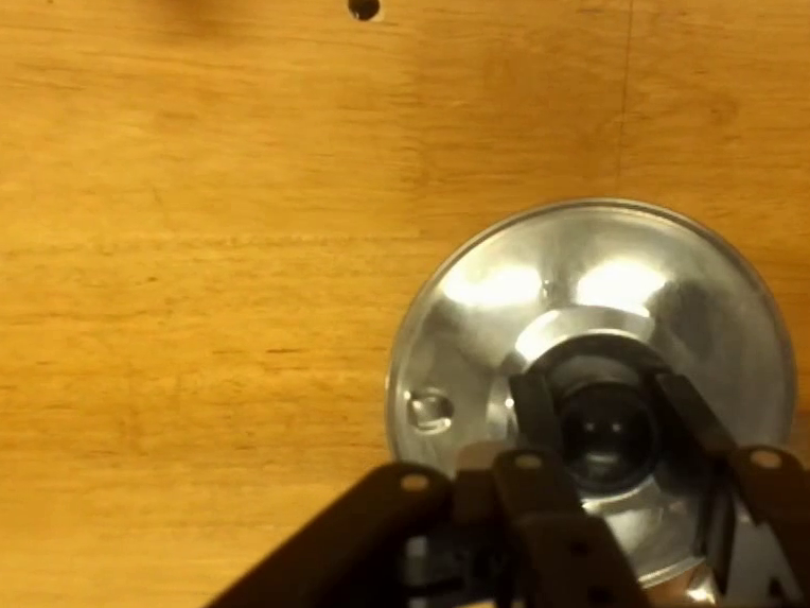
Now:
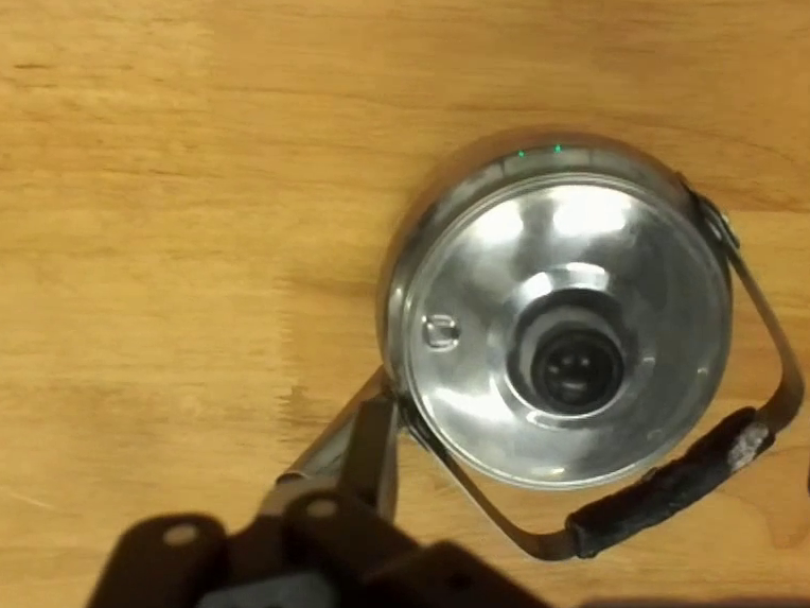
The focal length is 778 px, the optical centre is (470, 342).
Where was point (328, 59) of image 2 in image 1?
hidden
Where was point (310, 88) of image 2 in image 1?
hidden
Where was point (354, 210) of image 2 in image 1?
hidden
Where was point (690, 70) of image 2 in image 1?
out of view
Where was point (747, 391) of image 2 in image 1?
out of view
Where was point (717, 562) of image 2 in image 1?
out of view
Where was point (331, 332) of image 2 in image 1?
hidden
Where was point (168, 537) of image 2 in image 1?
on the gripper
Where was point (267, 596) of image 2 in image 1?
on the gripper
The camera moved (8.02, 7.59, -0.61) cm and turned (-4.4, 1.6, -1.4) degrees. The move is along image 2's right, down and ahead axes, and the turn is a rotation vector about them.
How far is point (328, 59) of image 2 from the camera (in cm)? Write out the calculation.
In image 1: hidden, so can't triangulate
Estimated depth ~ 27.0 cm
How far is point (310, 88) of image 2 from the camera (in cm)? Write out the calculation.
In image 1: hidden, so can't triangulate
Estimated depth ~ 27.3 cm
